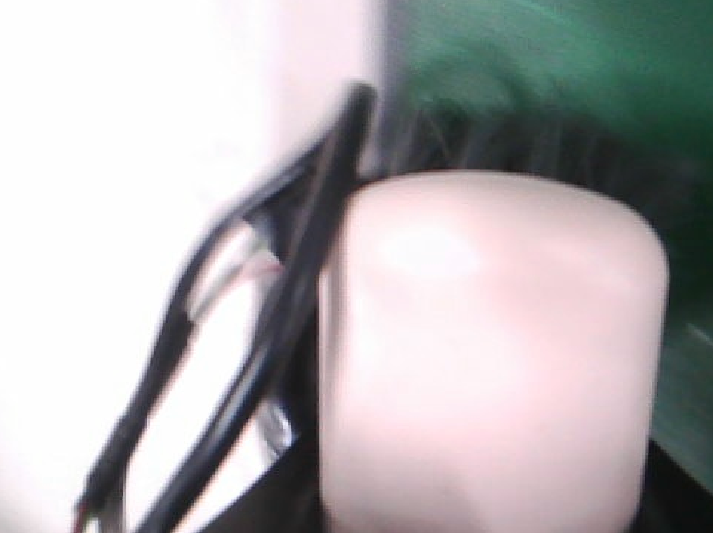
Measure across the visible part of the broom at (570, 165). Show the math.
Actual size: about 7.0 cm
Edge pixels: (390, 127), (695, 192)
Size in pixels = sqrt((695 - 390)^2 + (192 - 127)^2) = 312 px
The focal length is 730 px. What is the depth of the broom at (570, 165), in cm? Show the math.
Distance from the camera = focal length * actual size / size in pixels = 730 * 7.0 / 312 = 16.4 cm
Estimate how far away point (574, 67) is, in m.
0.148
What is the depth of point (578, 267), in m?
0.089
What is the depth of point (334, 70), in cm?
17.3
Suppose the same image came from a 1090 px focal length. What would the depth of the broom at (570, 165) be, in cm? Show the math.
Distance from the camera = focal length * actual size / size in pixels = 1090 * 7.0 / 312 = 24.5 cm
